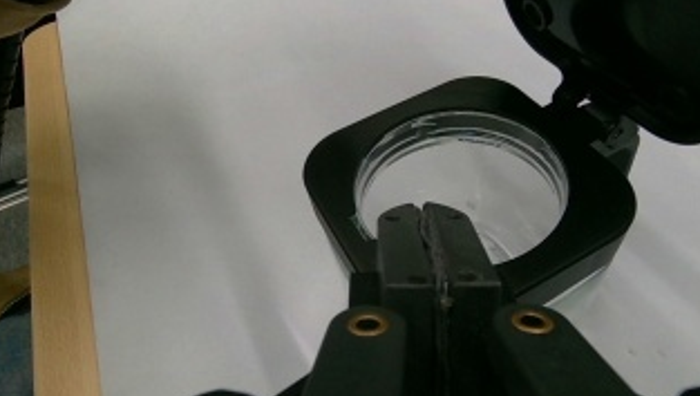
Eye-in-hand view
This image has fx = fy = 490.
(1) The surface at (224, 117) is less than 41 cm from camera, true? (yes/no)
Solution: Yes
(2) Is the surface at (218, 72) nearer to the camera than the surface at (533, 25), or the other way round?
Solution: The surface at (533, 25)
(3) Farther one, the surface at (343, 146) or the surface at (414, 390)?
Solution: The surface at (343, 146)
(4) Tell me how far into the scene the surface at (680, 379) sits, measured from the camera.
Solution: 16.3 cm
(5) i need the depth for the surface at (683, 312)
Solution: 17.7 cm
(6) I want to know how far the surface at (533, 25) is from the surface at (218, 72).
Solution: 22.8 cm
